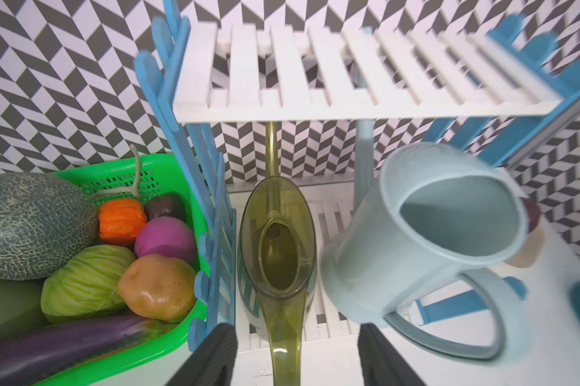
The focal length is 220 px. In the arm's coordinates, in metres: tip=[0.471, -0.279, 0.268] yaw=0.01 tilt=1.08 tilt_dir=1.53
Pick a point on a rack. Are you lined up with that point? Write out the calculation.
Rack: pixel (504, 84)
Spot straight below the gripper: (258, 344)
Offset right in the picture: about 0.137 m
Offset up in the picture: about 0.115 m
Picture right, in the arm's axes = (cos(yaw), sin(yaw)) = (cos(0.01), sin(0.01)) = (1.000, 0.010)
Picture up, in the arm's axes = (-sin(yaw), cos(yaw)) = (-0.010, 1.000)
Move = offset right * picture right + offset up * picture up = 0.137 * (1.000, 0.010) + 0.115 * (-0.010, 1.000) = (0.136, 0.116) m
Target = tip + move = (0.471, -0.279) + (0.136, 0.116) = (0.607, -0.163) m
Length of the move = sqrt(0.136^2 + 0.116^2) = 0.179 m
Lined up (within 0.02 m)? 0.179 >= 0.02, so no
